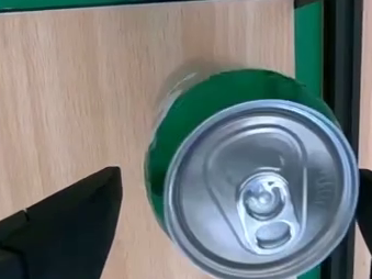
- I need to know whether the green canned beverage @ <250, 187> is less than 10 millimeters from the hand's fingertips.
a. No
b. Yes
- a. No
